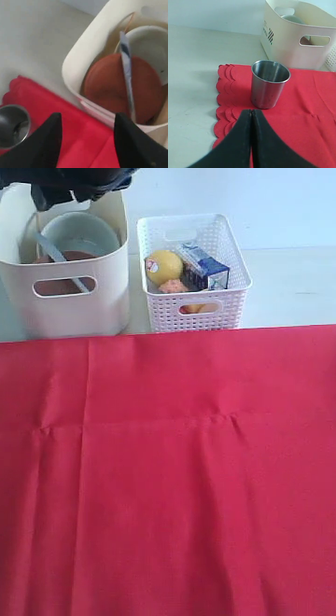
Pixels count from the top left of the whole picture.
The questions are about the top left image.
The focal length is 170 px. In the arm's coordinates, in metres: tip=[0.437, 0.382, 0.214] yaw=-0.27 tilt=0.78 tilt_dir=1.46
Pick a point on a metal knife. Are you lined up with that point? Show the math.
Metal knife: pixel (127, 73)
Spot straight below the gripper: (103, 143)
Error right in the picture ~ 0.052 m
Error up in the picture ~ 0.123 m
Picture right, in the arm's axes = (cos(yaw), sin(yaw)) = (cos(-0.27), sin(-0.27)) = (0.964, -0.267)
Picture up, in the arm's axes = (-sin(yaw), cos(yaw)) = (0.267, 0.964)
Move = error right * picture right + error up * picture up = 0.052 * (0.964, -0.267) + 0.123 * (0.267, 0.964) = (0.083, 0.105) m
New position = tip + move = (0.437, 0.382) + (0.083, 0.105) = (0.520, 0.487) m
Distance to move = sqrt(0.083**2 + 0.105**2) = 0.134 m
Lined up (within 0.02 m)? 0.134 >= 0.02, so no
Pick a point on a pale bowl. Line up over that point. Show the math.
Pale bowl: pixel (158, 52)
Spot straight below the gripper: (103, 143)
Error right in the picture ~ 0.124 m
Error up in the picture ~ 0.183 m
Picture right, in the arm's axes = (cos(yaw), sin(yaw)) = (cos(-0.27), sin(-0.27)) = (0.964, -0.267)
Picture up, in the arm's axes = (-sin(yaw), cos(yaw)) = (0.267, 0.964)
Move = error right * picture right + error up * picture up = 0.124 * (0.964, -0.267) + 0.183 * (0.267, 0.964) = (0.168, 0.143) m
New position = tip + move = (0.437, 0.382) + (0.168, 0.143) = (0.605, 0.525) m
Distance to move = sqrt(0.168**2 + 0.143**2) = 0.221 m
Lined up before moving (within 0.02 m)? 0.221 >= 0.02, so no
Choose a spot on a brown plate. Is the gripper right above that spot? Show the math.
Brown plate: pixel (115, 87)
Spot straight below the gripper: (103, 143)
Error right in the picture ~ 0.029 m
Error up in the picture ~ 0.104 m
Picture right, in the arm's axes = (cos(yaw), sin(yaw)) = (cos(-0.27), sin(-0.27)) = (0.964, -0.267)
Picture up, in the arm's axes = (-sin(yaw), cos(yaw)) = (0.267, 0.964)
Move = error right * picture right + error up * picture up = 0.029 * (0.964, -0.267) + 0.104 * (0.267, 0.964) = (0.056, 0.093) m
New position = tip + move = (0.437, 0.382) + (0.056, 0.093) = (0.493, 0.475) m
Distance to move = sqrt(0.056**2 + 0.093**2) = 0.109 m
Lined up (within 0.02 m)? 0.109 >= 0.02, so no
